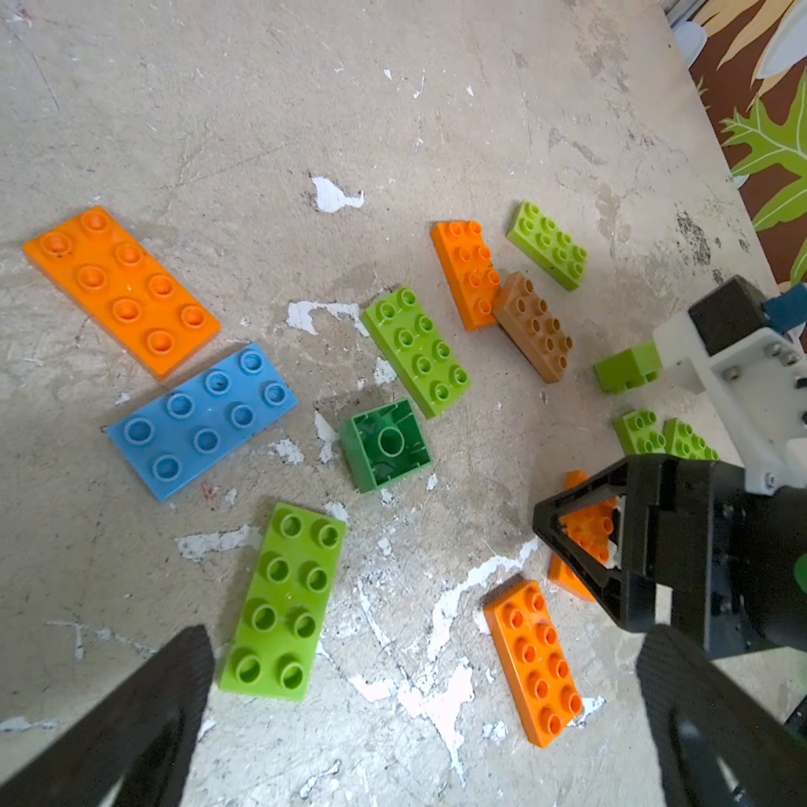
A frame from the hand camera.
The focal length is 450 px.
Input: To bring the lego at pixel (89,256) and the gripper together by moving only the gripper, which way should it go in the camera view: left or right?
a: right
b: left
Output: b
Input: If crop_x is updated from the lime green brick at pixel (273,645)'s center x to the lego at pixel (89,256)'s center x, does the crop move toward the left or right?
a: right
b: left
Output: b
Input: Would turning the camera to the left make the lime green brick at pixel (273,645) drift toward the edge of the frame?
a: no
b: yes
Output: a
